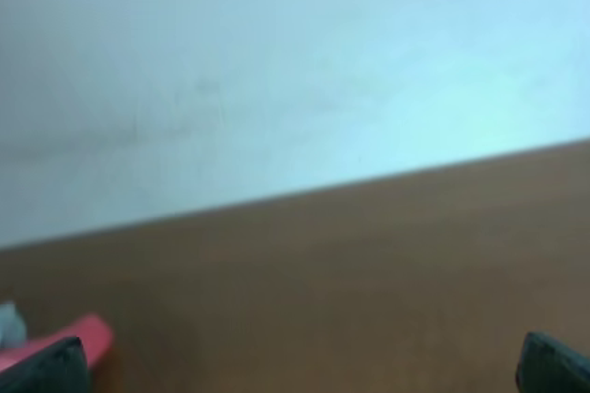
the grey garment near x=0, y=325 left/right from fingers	25.4 cm left.
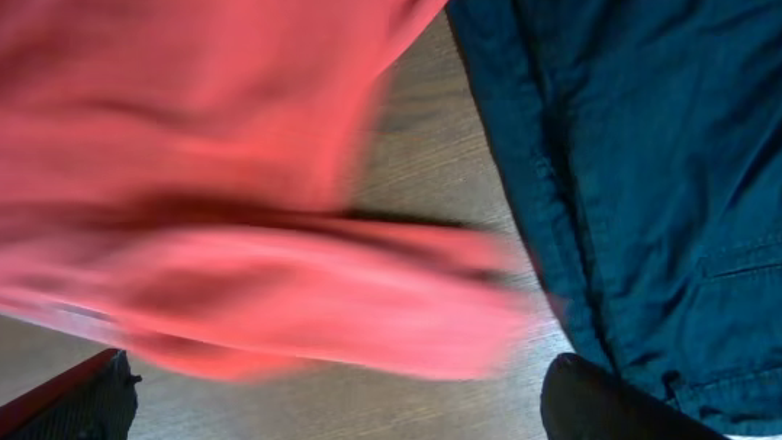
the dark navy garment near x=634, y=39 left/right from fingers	15.4 cm right.
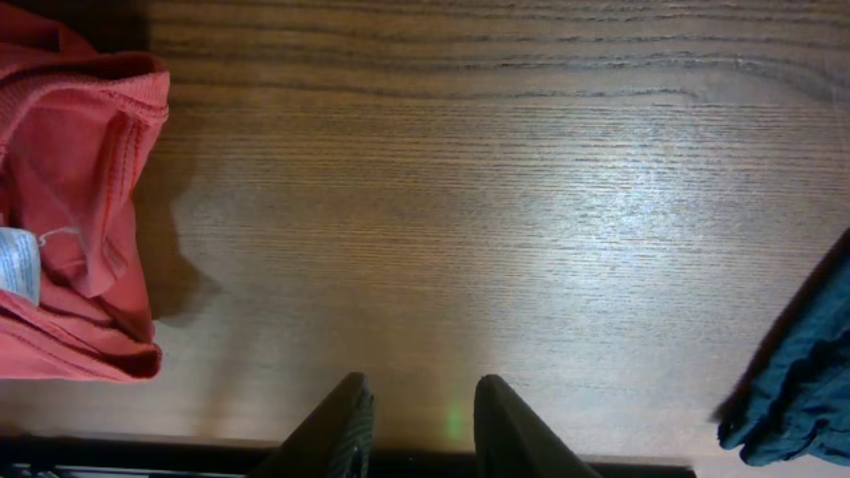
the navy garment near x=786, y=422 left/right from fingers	21.7 cm right.
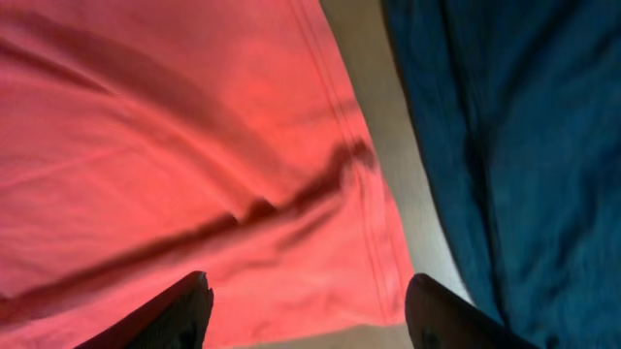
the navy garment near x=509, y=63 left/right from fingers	12.7 cm right.
